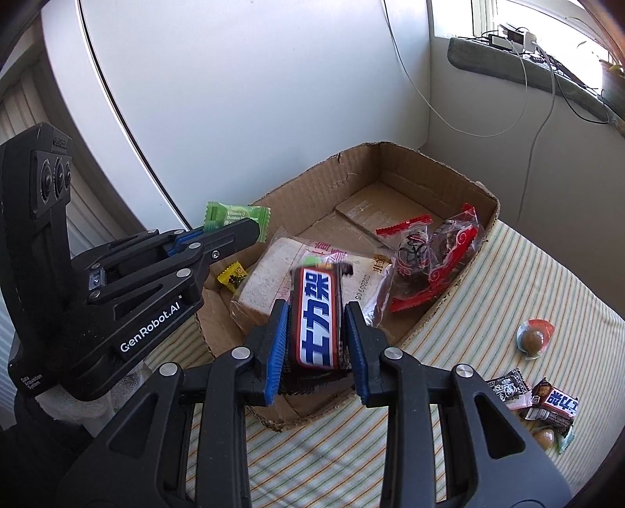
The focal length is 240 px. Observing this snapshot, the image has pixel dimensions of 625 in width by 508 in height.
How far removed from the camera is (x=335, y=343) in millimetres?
101

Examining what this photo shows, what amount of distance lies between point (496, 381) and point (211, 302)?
10.18 inches

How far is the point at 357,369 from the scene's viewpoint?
0.257 ft

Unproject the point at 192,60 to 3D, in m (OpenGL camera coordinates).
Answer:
(-0.118, 0.181, -0.159)

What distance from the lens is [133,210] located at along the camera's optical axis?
0.19 metres

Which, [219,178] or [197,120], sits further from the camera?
[219,178]

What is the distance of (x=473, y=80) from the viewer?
0.35m

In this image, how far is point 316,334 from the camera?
0.10 meters

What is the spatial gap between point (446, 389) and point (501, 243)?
228mm

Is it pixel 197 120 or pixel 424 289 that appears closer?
pixel 424 289

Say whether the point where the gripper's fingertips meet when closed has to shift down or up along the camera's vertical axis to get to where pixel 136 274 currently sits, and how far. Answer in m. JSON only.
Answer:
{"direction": "up", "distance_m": 0.023}

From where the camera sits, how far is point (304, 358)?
0.314 feet

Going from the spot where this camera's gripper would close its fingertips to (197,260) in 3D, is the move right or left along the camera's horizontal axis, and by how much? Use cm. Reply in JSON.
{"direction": "left", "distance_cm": 6.0}

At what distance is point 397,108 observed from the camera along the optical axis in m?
0.42

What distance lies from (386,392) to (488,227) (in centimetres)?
17.7

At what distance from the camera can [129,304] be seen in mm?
78

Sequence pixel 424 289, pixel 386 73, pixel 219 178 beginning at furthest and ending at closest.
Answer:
pixel 386 73
pixel 219 178
pixel 424 289

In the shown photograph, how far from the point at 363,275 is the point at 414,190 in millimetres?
152

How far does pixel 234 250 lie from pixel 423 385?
0.396 feet

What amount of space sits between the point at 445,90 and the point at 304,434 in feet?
2.23

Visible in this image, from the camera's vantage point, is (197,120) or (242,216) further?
(197,120)

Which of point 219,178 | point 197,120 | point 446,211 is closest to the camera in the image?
point 197,120

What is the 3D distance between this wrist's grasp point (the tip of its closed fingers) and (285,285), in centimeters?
5.9

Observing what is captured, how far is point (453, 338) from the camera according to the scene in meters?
0.17

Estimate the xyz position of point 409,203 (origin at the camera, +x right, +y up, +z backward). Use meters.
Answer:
(0.114, 0.052, -0.267)

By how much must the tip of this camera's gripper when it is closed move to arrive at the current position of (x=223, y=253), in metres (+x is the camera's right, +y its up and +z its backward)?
(-0.053, 0.033, -0.003)

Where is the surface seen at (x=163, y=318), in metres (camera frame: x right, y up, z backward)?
(-0.061, -0.029, -0.081)
